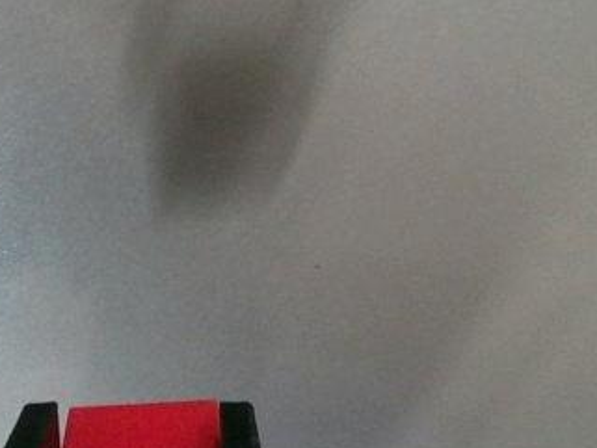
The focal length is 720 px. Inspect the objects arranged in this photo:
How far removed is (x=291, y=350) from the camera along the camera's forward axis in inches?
10.52

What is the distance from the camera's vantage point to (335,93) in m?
0.216

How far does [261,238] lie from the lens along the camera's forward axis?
238mm

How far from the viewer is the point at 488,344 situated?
0.289 m

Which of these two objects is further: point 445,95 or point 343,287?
point 343,287

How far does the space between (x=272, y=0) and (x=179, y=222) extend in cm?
7.5

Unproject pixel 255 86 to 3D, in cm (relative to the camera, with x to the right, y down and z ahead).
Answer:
(-1.3, -4.0, 20.8)

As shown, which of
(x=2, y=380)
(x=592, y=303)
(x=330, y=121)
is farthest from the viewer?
(x=592, y=303)

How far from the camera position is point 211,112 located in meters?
0.209

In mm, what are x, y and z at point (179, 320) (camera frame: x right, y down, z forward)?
(-42, 33, 248)

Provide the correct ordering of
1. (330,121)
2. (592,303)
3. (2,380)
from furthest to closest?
(592,303)
(2,380)
(330,121)

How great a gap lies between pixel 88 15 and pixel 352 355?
6.21 inches

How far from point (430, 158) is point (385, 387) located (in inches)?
3.90

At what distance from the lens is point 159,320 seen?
0.808ft

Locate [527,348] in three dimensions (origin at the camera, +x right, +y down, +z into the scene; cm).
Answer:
(8.6, 4.7, 29.5)

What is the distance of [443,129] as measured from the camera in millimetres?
232

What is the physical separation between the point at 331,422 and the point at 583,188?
0.417 feet

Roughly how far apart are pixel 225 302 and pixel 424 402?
99mm

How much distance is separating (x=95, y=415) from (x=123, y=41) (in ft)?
0.323

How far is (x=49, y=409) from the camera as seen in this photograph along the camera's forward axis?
0.152m

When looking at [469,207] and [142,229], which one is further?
[469,207]

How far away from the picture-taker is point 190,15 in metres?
0.192

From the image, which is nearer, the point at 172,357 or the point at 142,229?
the point at 142,229
